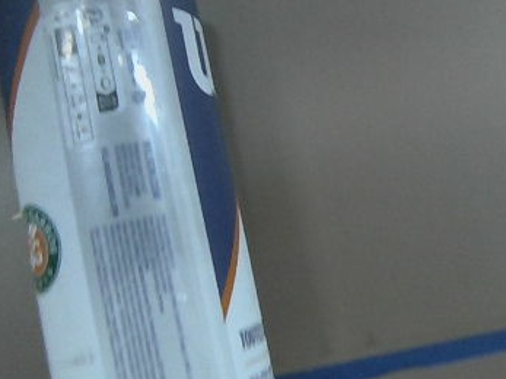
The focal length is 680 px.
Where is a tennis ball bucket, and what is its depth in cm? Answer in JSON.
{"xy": [136, 279], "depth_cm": 21.2}
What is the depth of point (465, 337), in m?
0.300
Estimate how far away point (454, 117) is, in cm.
31.2
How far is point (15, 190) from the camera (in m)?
0.278
